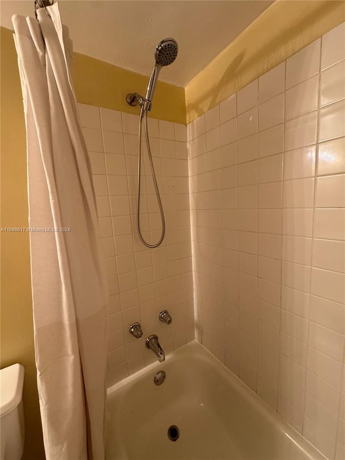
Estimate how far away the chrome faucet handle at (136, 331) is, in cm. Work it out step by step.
Edge pixels: (136, 322), (136, 338)
Physical size ≈ 10.0 cm
Size in the image = 338 - 322 = 16 px
Focal length ≈ 190 px
Distance from the camera = focal length * physical size / size in the image = 190 * 10.0 / 16 = 118.8 cm
